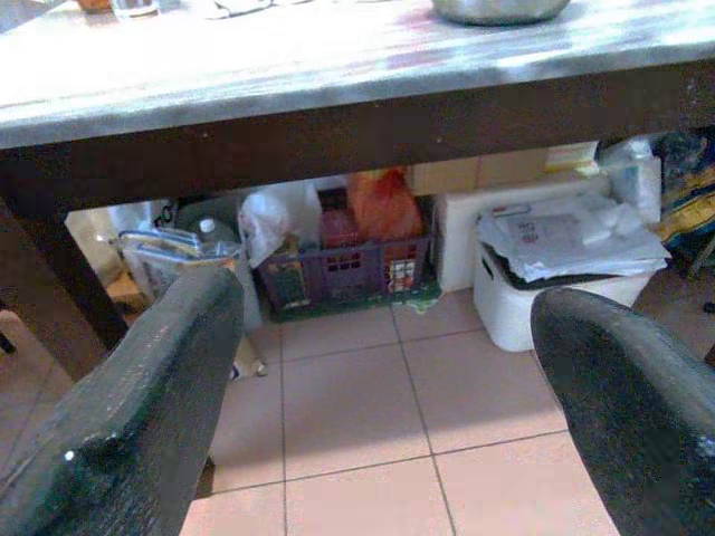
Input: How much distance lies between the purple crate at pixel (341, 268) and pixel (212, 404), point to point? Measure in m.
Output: Roughly 0.954 m in a straight line.
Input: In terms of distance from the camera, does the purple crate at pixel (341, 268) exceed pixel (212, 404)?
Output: Yes.
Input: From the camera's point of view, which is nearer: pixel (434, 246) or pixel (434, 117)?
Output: Going with pixel (434, 117).
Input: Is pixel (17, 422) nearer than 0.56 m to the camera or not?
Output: No.
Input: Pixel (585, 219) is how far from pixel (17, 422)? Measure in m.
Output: Approximately 1.223 m.
